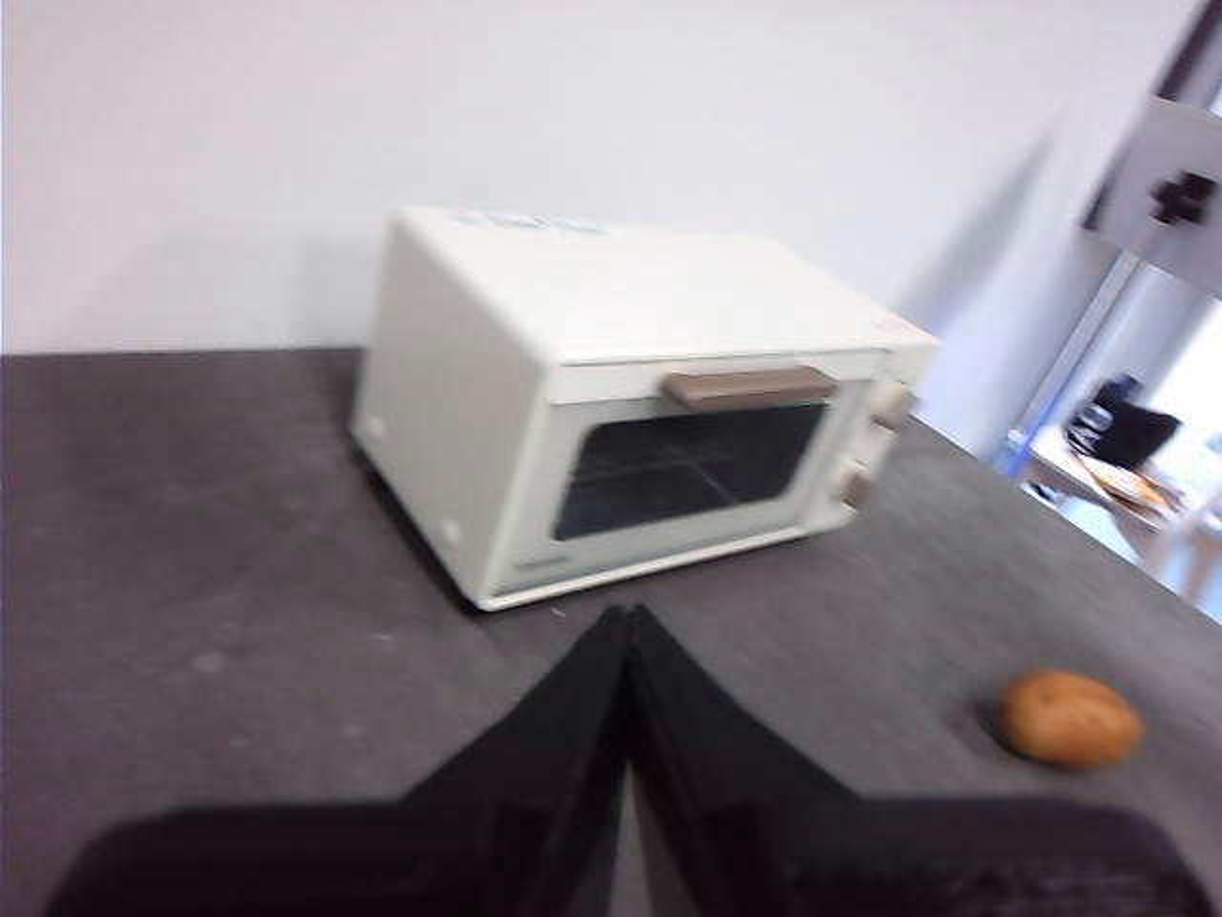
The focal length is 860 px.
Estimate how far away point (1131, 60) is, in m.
1.299
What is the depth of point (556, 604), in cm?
59.1
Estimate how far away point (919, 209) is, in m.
1.214
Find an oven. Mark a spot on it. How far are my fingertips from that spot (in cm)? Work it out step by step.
Where the fingertips would meet: pixel (632, 667), depth: about 12.3 cm
Oven: pixel (652, 402), depth: about 49.9 cm
Ahead = object depth - fingertip depth = 49.9 - 12.3 = 37.6 cm
Right of the fingertips: about 1.4 cm
Down from the fingertips: about -6.3 cm
Straight-line distance = sqrt(ahead^2 + right^2 + down^2) = sqrt(37.6^2 + 1.4^2 + (-6.3)^2) = 38.1 cm
